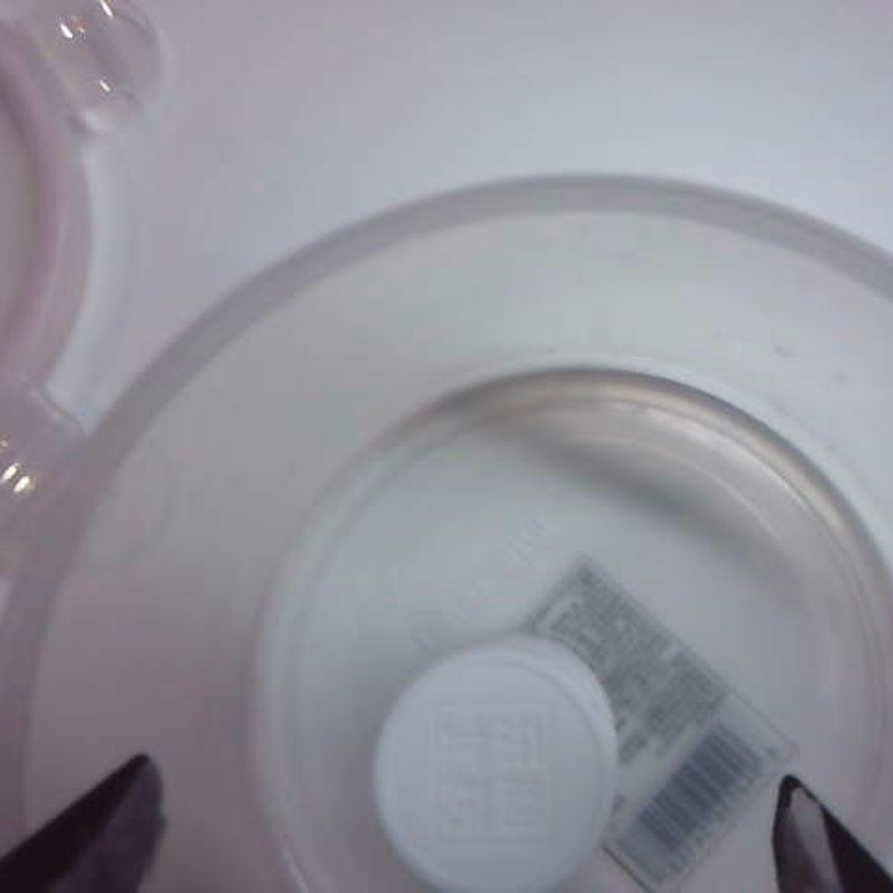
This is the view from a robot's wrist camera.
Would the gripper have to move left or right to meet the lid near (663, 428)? right
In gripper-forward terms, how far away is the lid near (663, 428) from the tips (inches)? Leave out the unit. 4.0
